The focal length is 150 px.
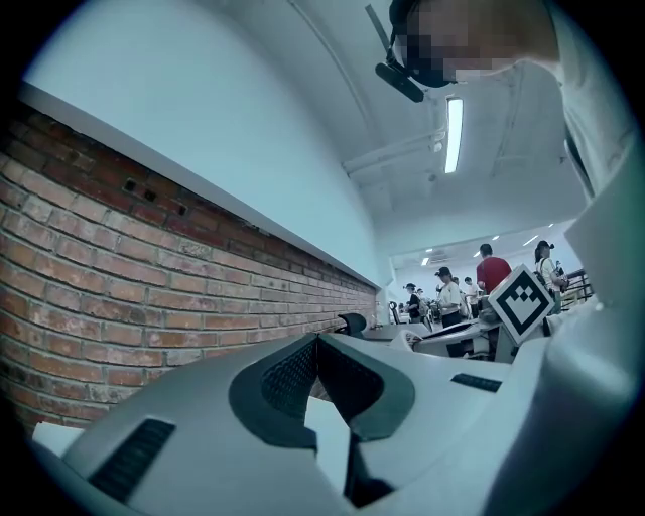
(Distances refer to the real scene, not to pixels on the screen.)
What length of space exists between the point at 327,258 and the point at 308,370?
100.2cm

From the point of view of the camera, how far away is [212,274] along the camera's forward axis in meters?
0.475

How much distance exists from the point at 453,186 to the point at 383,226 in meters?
1.947

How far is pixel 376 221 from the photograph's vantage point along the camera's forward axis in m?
3.335

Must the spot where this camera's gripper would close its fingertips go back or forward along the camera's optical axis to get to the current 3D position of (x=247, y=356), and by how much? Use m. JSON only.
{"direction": "back", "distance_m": 0.037}

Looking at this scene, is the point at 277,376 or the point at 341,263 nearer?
the point at 277,376

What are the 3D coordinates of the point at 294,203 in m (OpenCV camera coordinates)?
(-0.146, -0.291, 0.766)

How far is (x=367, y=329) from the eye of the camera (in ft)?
6.613

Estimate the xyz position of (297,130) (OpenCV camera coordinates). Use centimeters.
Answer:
(-18.3, -95.2, 92.8)

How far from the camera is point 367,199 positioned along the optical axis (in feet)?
9.517

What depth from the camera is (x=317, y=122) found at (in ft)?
4.486

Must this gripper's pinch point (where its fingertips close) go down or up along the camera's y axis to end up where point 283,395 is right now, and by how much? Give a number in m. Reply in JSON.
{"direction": "down", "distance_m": 0.024}

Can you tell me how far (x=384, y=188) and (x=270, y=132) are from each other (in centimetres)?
254.0

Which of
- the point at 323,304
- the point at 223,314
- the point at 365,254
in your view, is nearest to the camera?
the point at 223,314

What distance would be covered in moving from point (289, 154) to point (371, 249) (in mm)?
2004

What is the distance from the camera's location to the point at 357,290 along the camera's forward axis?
75.35 inches

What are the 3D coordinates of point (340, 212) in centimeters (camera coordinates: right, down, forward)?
(16.6, -43.5, 139.2)

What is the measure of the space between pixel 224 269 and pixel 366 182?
2.687 m

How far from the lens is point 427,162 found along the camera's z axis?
1956 millimetres

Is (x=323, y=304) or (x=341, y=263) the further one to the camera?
(x=341, y=263)

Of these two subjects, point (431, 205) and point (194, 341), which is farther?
point (431, 205)

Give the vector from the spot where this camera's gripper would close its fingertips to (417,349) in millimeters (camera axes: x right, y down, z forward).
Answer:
(129, 78, 69)

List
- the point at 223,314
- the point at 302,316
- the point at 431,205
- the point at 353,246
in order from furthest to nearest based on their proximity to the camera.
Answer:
the point at 431,205 → the point at 353,246 → the point at 302,316 → the point at 223,314

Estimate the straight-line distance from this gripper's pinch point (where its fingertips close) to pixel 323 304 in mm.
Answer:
1038

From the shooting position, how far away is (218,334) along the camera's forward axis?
44.5 cm

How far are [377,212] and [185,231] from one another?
11.473ft

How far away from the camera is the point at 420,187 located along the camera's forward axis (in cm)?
267.5
